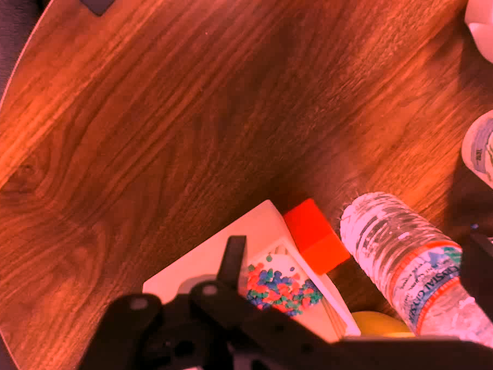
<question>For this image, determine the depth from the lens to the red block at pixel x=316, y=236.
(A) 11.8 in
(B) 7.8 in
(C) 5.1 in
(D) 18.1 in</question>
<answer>A</answer>
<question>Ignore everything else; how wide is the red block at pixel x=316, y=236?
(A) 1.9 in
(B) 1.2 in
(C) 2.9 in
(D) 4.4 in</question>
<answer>B</answer>
